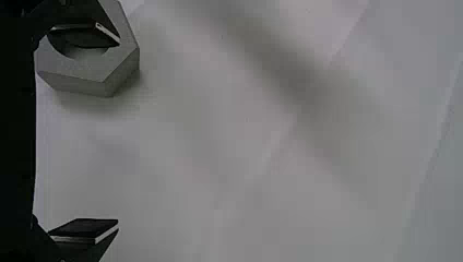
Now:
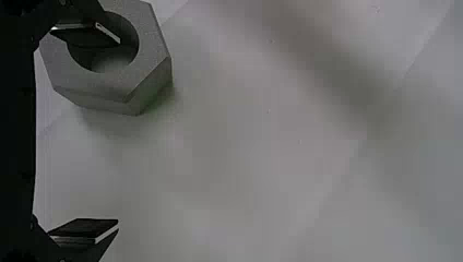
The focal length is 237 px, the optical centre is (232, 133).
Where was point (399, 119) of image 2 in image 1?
[325, 99]
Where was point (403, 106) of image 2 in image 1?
[328, 88]
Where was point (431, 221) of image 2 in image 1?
[346, 175]
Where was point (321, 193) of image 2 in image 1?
[265, 158]
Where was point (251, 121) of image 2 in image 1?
[208, 101]
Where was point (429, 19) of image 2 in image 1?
[348, 19]
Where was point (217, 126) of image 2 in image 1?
[180, 105]
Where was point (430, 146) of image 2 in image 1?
[347, 119]
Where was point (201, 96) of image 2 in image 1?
[165, 81]
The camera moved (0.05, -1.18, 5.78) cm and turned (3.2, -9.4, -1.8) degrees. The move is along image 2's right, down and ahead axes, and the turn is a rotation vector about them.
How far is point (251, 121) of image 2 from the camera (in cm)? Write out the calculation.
Same point in image 1: (208, 101)
Lens distortion: small
Corrected for the turn = (208, 101) rotated by (-3.2, 9.4, 1.8) degrees = (248, 114)
Parallax in y = 114 − 121 = -7 px, too small to triangulate
Depth ≈ 25.9 cm
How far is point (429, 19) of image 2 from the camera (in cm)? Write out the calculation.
Same point in image 1: (348, 19)
Lens distortion: small
Corrected for the turn = (348, 19) rotated by (-3.2, 9.4, 1.8) degrees = (401, 29)
Parallax in x = 401 − 429 = -28 px
Pixels from centre = 401 − 232 = 169 px
Depth = (focal length × move right − pixels from centre × move ahead) ÷ parallax = (237 × 0.05 − 169 × 5.78) ÷ (-28) = (11.85 − 976.82) ÷ (-28) = -964.97 ÷ (-28) = 34.5 cm
